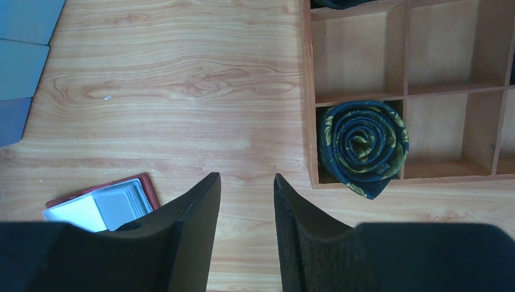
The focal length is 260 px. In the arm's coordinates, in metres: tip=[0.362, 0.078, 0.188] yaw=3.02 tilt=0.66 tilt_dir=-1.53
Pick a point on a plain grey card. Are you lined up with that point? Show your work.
Plain grey card: pixel (22, 55)
Spot straight below the gripper: (267, 130)
Offset right in the picture ~ -0.266 m
Offset up in the picture ~ 0.084 m
Picture right, in the arm's axes = (cos(yaw), sin(yaw)) = (cos(3.02), sin(3.02)) = (-0.993, 0.121)
Picture up, in the arm's axes = (-sin(yaw), cos(yaw)) = (-0.121, -0.993)
Move = offset right * picture right + offset up * picture up = -0.266 * (-0.993, 0.121) + 0.084 * (-0.121, -0.993) = (0.254, -0.116) m
Target = tip + move = (0.362, 0.078) + (0.254, -0.116) = (0.616, -0.038) m
Length of the move = sqrt(0.254**2 + (-0.116)**2) = 0.279 m
Lined up (within 0.02 m)? 0.279 >= 0.02, so no
